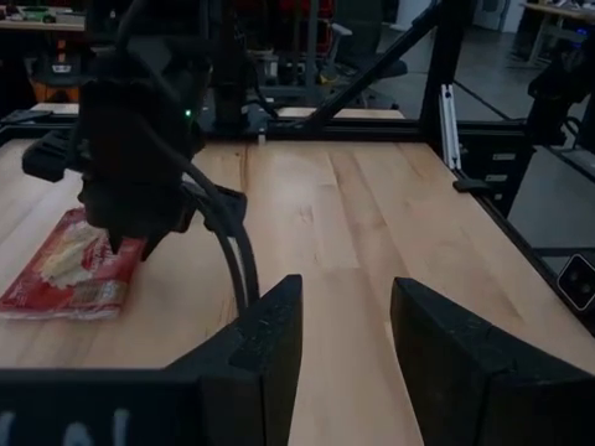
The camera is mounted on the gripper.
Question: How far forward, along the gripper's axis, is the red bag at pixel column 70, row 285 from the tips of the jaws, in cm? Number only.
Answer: 23.4

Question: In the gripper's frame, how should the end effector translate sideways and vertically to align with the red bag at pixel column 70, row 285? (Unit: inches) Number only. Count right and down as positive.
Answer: (-9.5, 4.9)

